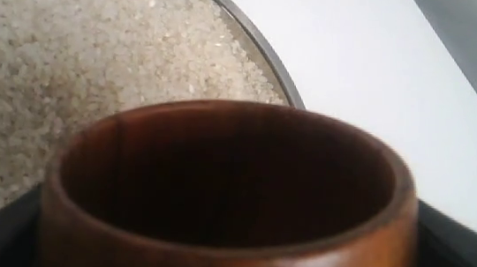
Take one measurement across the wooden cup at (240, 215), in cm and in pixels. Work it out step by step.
Physical span ≈ 7.0 cm
Endpoints: (41, 215), (416, 215)
Span in pixels = 416 − 41 = 375 px
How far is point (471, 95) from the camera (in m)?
0.382
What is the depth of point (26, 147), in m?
0.179
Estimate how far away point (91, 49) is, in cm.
19.9
